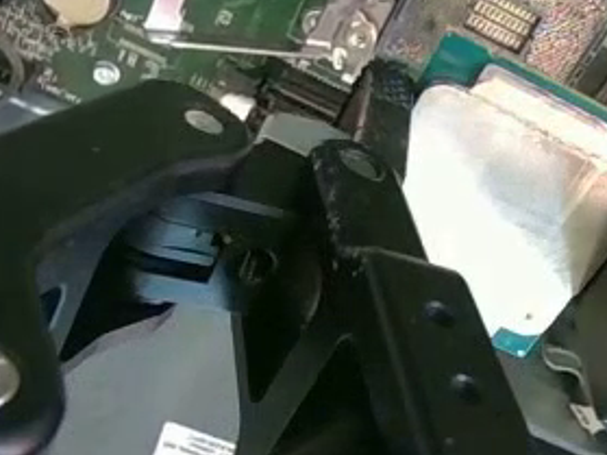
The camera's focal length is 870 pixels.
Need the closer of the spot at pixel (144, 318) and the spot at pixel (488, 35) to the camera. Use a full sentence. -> Looking at the spot at pixel (144, 318) and the spot at pixel (488, 35), the camera sits closer to the spot at pixel (144, 318).
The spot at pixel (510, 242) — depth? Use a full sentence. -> The depth of the spot at pixel (510, 242) is 145 mm.
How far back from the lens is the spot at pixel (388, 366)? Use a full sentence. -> The distance between the lens and the spot at pixel (388, 366) is 78 mm.
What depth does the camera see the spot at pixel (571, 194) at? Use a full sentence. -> The camera depth at the spot at pixel (571, 194) is 138 mm.
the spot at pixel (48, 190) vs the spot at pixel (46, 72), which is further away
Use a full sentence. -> Between the spot at pixel (48, 190) and the spot at pixel (46, 72), the object deeper in the scene is the spot at pixel (46, 72).
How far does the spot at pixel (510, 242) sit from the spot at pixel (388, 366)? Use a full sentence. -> Taking depth into account, the spot at pixel (388, 366) and the spot at pixel (510, 242) are 73 mm apart.
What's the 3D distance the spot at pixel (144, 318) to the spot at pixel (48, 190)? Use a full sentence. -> The spot at pixel (48, 190) lies at a distance from the spot at pixel (144, 318) of about 23 mm.
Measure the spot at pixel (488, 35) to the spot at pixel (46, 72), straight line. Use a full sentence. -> The actual distance between the spot at pixel (488, 35) and the spot at pixel (46, 72) is close to 139 mm.
